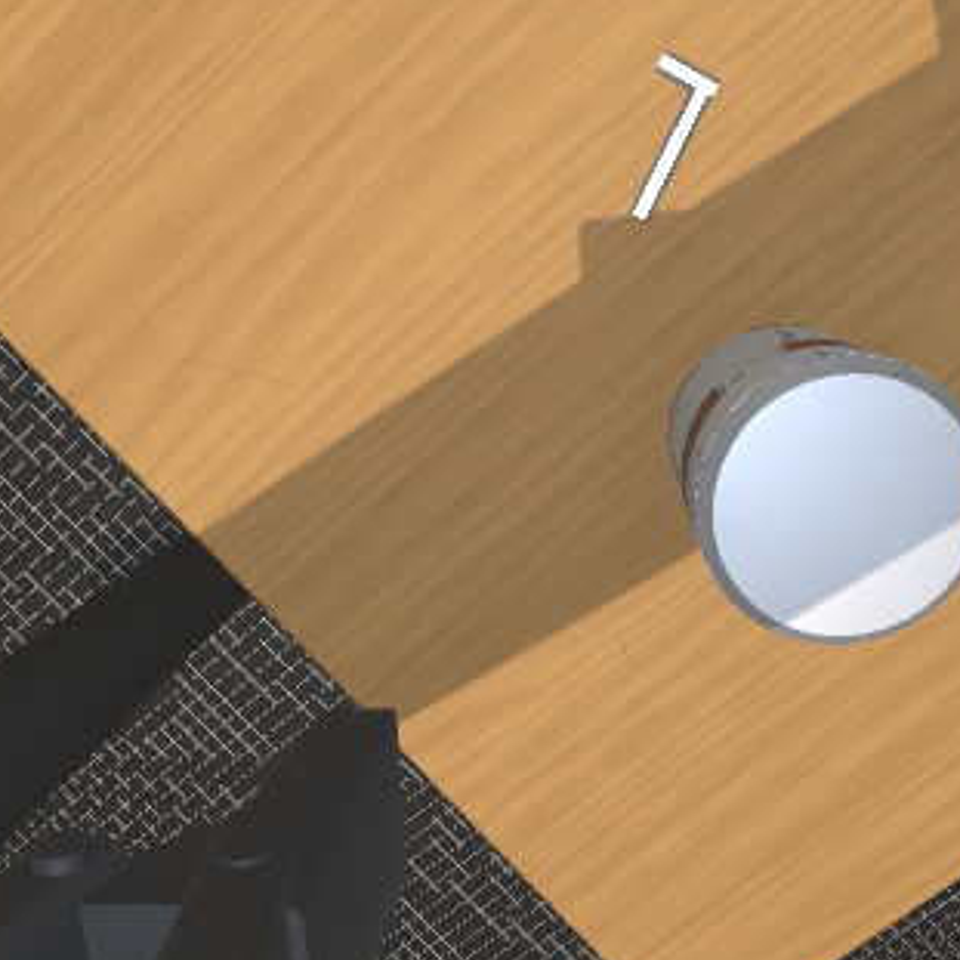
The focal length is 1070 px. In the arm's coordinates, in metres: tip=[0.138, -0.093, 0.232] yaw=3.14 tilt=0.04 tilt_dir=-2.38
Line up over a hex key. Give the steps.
Hex key: at (677, 134)
Going straight down, the gripper lands at: (639, 423)
Error right in the image ≈ 0.012 m
Error up in the image ≈ 0.092 m
Image right, in the arm's axes = (cos(yaw), sin(yaw)) = (cos(3.14), sin(3.14)) = (-1.000, 0.002)
Image up, in the arm's axes = (-sin(yaw), cos(yaw)) = (-0.002, -1.000)
Move = error right × image right + error up × image up = 0.012 × (-1.000, 0.002) + 0.092 × (-0.002, -1.000) = (-0.012, -0.092) m
Target = tip + move = (0.138, -0.093) + (-0.012, -0.092) = (0.126, -0.185) m
Distance to move = √((-0.012)² + (-0.092)²) = 0.093 m
Already lined up (within 0.02 m)? 0.093 ≥ 0.02, so no
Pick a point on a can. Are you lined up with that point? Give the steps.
Can: at (828, 483)
Going straight down, the gripper lands at: (639, 423)
Error right in the image ≈ 0.042 m
Error up in the image ≈ 0.003 m
Image right, in the arm's axes = (cos(yaw), sin(yaw)) = (cos(3.14), sin(3.14)) = (-1.000, 0.002)
Image up, in the arm's axes = (-sin(yaw), cos(yaw)) = (-0.002, -1.000)
Move = error right × image right + error up × image up = 0.042 × (-1.000, 0.002) + 0.003 × (-0.002, -1.000) = (-0.042, -0.003) m
Target = tip + move = (0.138, -0.093) + (-0.042, -0.003) = (0.096, -0.096) m
Distance to move = √((-0.042)² + (-0.003)²) = 0.042 m
Lined up (within 0.02 m)? 0.042 ≥ 0.02, so no
